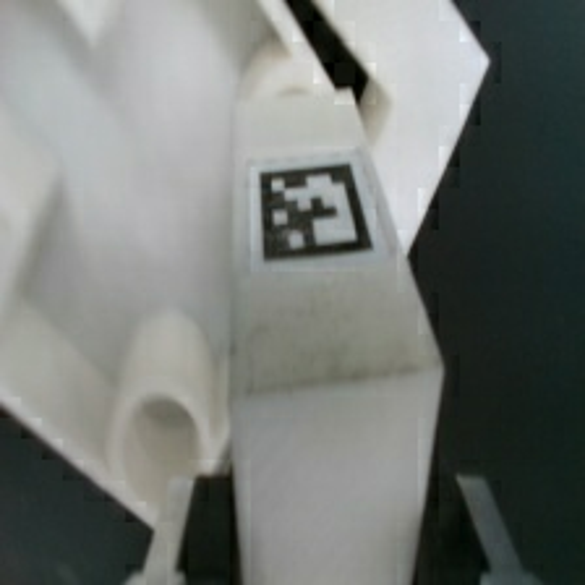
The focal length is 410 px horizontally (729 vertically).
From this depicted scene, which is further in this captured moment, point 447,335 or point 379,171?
point 447,335

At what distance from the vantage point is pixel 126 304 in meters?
0.151

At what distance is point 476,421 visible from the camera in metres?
0.176

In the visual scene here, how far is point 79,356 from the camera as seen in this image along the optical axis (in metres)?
0.152

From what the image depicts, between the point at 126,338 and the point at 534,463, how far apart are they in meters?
0.174

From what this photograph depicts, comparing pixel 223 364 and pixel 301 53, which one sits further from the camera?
pixel 223 364

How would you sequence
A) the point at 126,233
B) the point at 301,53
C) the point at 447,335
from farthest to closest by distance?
the point at 447,335 > the point at 126,233 > the point at 301,53

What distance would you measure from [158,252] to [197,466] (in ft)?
0.147

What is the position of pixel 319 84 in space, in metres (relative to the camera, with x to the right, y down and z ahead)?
(0.007, -0.033, 0.118)

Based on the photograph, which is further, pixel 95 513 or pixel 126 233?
pixel 95 513

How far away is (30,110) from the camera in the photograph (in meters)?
0.134

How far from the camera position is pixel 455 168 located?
15.1 centimetres

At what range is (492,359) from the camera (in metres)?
0.170

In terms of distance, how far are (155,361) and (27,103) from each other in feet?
0.203

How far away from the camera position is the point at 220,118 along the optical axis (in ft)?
0.457

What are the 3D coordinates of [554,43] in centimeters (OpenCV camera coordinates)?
(9.0, -4.8, 14.4)

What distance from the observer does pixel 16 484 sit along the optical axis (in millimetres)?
164

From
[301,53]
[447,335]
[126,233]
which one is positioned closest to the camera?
[301,53]

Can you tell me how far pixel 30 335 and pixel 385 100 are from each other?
0.414ft

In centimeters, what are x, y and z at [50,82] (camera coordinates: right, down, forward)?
(-7.9, -3.7, 13.3)

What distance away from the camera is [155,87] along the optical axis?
0.135 meters

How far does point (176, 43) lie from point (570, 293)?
15.9 centimetres

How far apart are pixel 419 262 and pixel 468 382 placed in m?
0.039
